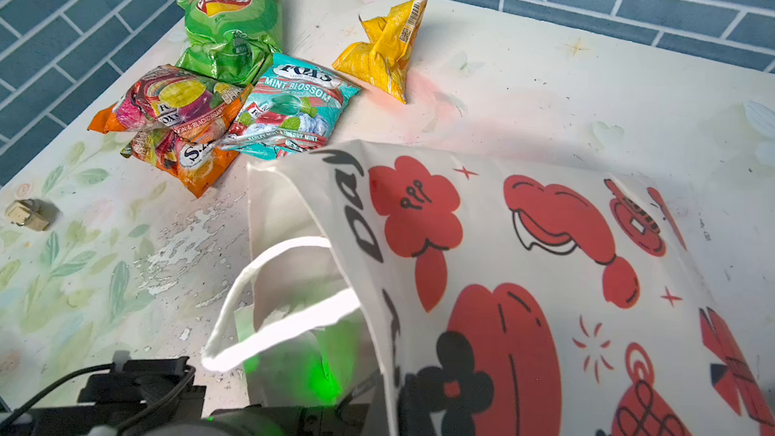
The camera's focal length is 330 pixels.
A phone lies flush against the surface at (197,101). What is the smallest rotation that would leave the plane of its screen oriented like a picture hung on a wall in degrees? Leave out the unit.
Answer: 53
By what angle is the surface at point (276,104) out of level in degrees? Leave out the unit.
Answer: 8
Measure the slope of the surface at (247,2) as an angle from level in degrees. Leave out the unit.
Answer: 22
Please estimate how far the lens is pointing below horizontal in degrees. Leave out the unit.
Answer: 64
